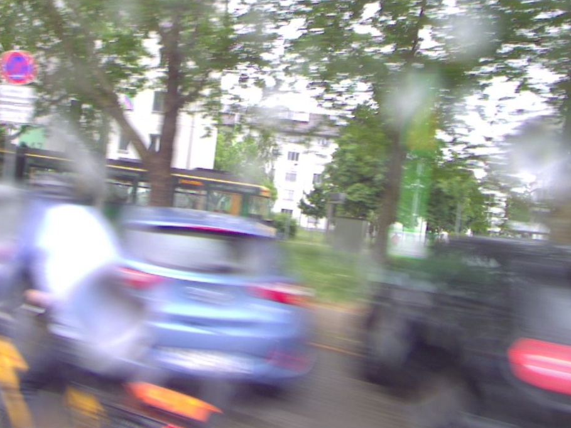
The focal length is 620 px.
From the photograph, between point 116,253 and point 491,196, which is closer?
point 116,253

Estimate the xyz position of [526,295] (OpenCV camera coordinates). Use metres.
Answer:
(1.45, 0.48, 3.95)

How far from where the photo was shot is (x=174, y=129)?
1680 centimetres

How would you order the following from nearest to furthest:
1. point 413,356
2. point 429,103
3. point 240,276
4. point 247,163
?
1. point 240,276
2. point 413,356
3. point 429,103
4. point 247,163

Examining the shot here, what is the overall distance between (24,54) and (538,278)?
9784mm

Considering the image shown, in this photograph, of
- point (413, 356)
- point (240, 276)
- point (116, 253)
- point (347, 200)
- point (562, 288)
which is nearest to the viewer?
point (116, 253)

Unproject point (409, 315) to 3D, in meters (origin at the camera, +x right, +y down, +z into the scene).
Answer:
(0.96, 0.78, 5.02)

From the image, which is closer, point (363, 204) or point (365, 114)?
point (365, 114)

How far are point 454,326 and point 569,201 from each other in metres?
9.54

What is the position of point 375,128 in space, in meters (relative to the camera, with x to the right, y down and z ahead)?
(3.41, -3.19, 24.89)

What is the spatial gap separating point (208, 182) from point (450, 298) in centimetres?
2591

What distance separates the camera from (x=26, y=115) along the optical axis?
10784mm

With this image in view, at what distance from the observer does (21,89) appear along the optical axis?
10770 millimetres

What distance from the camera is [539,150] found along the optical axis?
1966 cm

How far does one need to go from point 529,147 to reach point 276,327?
56.7 feet

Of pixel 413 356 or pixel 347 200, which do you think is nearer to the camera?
pixel 413 356

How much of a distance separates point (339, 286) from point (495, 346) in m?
7.56

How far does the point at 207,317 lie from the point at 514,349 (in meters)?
2.01

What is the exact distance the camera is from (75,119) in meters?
23.5

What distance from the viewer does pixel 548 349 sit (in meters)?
3.65

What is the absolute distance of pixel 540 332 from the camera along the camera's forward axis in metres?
3.70

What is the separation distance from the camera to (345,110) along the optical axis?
1024 inches

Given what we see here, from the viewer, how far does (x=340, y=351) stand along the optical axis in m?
7.45
